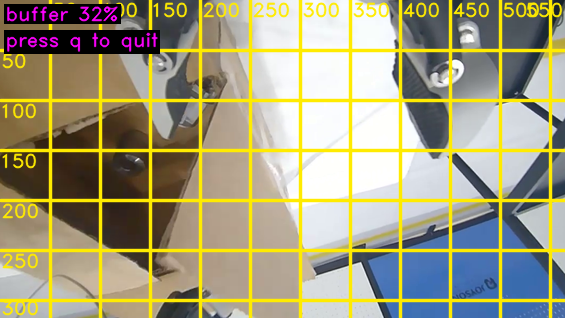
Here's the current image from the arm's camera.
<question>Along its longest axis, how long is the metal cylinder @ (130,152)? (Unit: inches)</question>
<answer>roughly 2.5 in</answer>
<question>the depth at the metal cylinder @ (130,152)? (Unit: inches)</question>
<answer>roughly 12.6 in</answer>
